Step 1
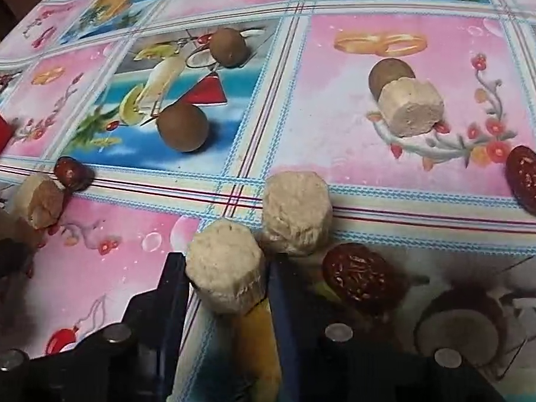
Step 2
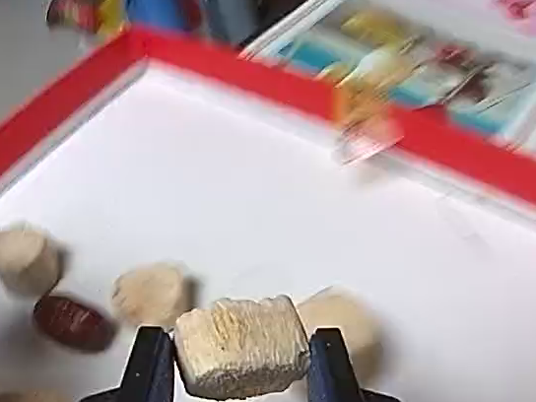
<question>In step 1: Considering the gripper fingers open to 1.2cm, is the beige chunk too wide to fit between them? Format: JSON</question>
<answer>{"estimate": true}</answer>
